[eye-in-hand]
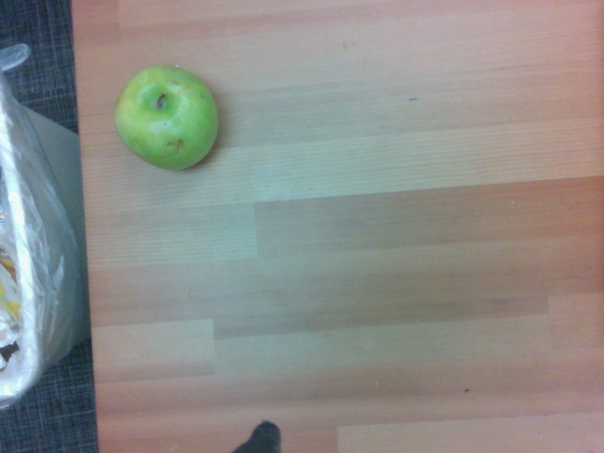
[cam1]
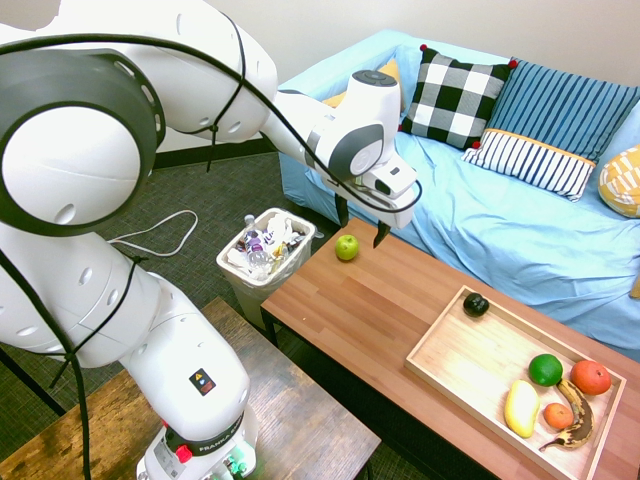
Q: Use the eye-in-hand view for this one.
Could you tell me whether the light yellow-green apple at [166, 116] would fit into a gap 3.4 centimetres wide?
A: No
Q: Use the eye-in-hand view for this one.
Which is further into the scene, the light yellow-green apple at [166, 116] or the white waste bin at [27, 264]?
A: white waste bin
